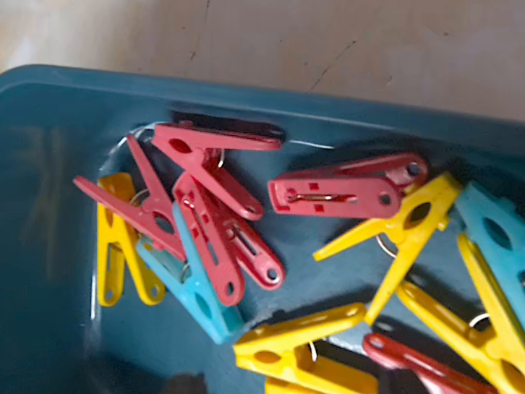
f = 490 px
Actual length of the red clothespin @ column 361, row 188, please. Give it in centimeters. 5.5 cm
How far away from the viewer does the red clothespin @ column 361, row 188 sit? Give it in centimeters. 16.3 cm
